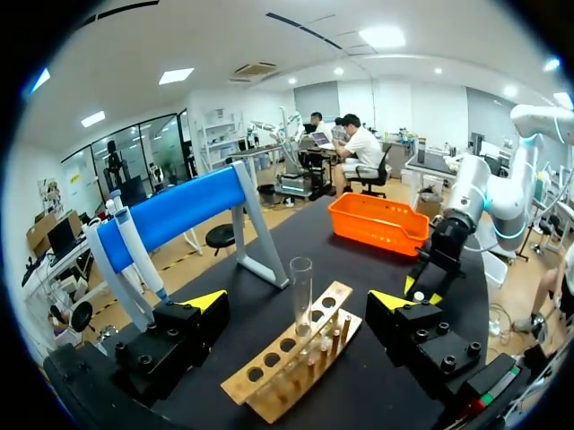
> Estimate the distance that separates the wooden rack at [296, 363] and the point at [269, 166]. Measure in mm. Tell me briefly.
Looks like 5246 mm.
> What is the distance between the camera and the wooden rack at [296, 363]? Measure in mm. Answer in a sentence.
That's 241 mm.
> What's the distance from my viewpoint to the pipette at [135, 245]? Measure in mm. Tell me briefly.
About 176 mm.
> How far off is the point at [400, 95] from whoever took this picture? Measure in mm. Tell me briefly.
Estimated at 3395 mm.
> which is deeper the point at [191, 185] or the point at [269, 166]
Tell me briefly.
The point at [269, 166], by depth.
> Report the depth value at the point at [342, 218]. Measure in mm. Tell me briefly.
522 mm from the camera.
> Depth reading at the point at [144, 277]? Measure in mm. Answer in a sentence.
I'd estimate 184 mm.
